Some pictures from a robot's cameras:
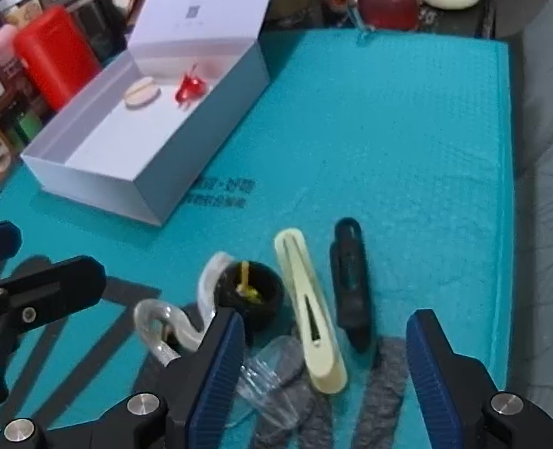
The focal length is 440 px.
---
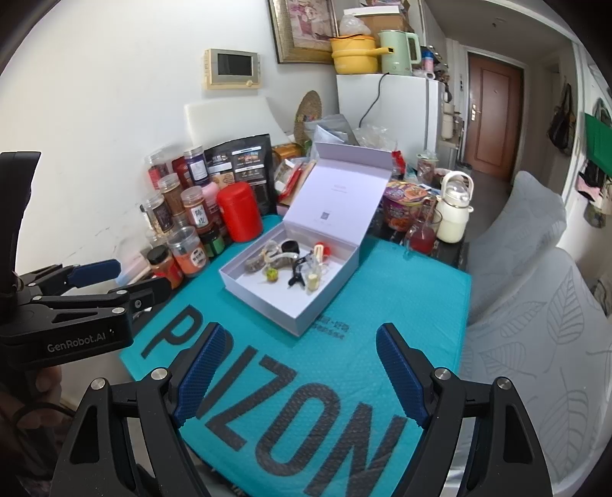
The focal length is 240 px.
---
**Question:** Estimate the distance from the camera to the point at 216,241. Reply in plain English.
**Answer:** In camera coordinates, the point at 216,241 has a depth of 24.2 inches.

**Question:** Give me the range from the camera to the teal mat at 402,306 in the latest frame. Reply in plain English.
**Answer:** The camera is separated from the teal mat at 402,306 in the latest frame by 17.1 inches.

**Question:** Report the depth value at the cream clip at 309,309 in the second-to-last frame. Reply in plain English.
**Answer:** By my estimate, the cream clip at 309,309 in the second-to-last frame is 11.0 inches from the camera.

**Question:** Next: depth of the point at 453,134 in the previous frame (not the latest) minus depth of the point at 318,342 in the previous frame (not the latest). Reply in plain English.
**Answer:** The camera's distance to the point at 453,134 in the previous frame (not the latest) is greater than its distance to the point at 318,342 in the previous frame (not the latest) by 4.0 inches.

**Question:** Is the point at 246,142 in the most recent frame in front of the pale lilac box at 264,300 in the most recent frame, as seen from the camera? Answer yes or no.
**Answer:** no

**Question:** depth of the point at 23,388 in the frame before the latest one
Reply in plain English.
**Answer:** The camera depth at the point at 23,388 in the frame before the latest one is 12.4 inches.

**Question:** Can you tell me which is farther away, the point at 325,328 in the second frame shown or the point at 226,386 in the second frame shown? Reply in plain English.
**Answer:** In terms of distance to the camera, between the point at 325,328 in the second frame shown and the point at 226,386 in the second frame shown the larger belongs to the point at 325,328 in the second frame shown.

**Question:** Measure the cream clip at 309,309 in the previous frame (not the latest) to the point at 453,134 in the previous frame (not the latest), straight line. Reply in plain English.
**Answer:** The straight-line distance between the cream clip at 309,309 in the previous frame (not the latest) and the point at 453,134 in the previous frame (not the latest) is 8.1 inches.

